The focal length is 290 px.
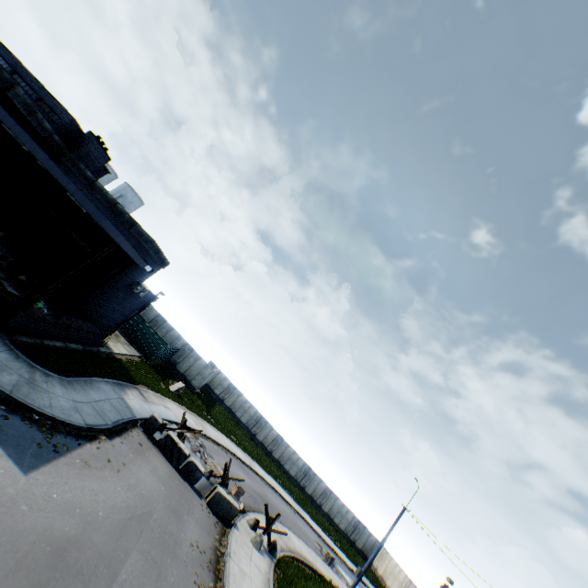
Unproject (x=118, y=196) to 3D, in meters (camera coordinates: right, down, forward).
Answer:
(-26.44, -14.71, 44.19)

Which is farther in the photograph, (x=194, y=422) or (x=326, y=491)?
(x=326, y=491)

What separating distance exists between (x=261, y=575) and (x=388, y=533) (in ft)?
46.3

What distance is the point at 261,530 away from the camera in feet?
60.3

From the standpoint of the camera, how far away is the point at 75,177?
17.2 m

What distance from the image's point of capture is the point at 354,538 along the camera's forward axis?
4488 cm

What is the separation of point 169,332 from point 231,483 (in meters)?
19.9

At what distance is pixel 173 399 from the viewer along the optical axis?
83.6ft

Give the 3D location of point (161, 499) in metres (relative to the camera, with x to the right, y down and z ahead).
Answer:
(-5.56, 8.60, 12.31)

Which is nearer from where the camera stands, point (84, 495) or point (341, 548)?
point (84, 495)

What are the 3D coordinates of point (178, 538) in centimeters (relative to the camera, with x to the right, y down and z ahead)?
(-439, 933, 1120)

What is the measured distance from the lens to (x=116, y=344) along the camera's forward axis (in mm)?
24109

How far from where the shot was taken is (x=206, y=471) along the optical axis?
60.1ft

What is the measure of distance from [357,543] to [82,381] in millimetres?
49795

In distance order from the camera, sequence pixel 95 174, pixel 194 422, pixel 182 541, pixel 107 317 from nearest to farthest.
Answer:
pixel 182 541 → pixel 107 317 → pixel 95 174 → pixel 194 422

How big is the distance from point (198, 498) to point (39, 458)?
9.08 metres

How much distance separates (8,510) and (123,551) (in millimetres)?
3489

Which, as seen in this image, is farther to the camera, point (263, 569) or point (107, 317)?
point (107, 317)

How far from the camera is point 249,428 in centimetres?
4594

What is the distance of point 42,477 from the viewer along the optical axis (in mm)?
8273

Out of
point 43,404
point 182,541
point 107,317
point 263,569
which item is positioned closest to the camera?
point 43,404

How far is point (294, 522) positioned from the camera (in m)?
27.8

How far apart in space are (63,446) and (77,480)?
1.38 meters
